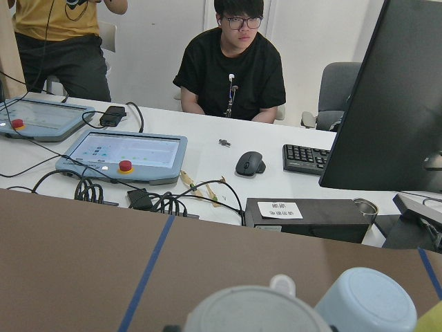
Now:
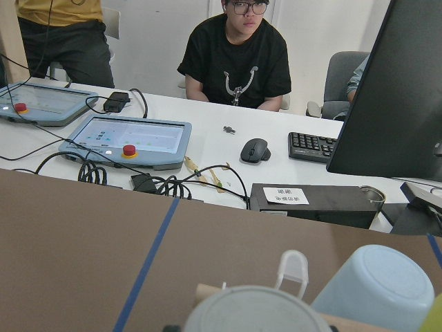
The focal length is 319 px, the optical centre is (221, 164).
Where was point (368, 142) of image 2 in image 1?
[359, 158]
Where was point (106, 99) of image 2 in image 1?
[102, 113]
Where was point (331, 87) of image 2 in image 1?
[326, 97]
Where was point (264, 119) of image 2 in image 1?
[259, 131]
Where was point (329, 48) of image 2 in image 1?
[322, 59]
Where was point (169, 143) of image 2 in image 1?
[165, 158]
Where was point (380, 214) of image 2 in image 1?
[373, 226]
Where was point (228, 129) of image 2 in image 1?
[223, 142]
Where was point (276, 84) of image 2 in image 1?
[271, 96]
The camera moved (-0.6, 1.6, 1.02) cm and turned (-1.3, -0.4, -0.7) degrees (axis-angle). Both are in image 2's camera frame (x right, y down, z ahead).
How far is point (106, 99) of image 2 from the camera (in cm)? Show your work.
Match in image 1: (102, 113)
Lens distortion: small
Without the rotation = (102, 113) rotated by (1.3, 0.4, 0.7) degrees = (105, 104)
Shift in y = 104 - 99 = 5 px, too small to triangulate
Depth by eye ≈ 107.4 cm
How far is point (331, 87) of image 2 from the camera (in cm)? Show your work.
Match in image 1: (326, 97)
Lens distortion: small
Without the rotation = (326, 97) rotated by (1.3, 0.4, 0.7) degrees = (330, 91)
Shift in y = 91 - 87 = 4 px, too small to triangulate
Depth by eye ≈ 163.1 cm
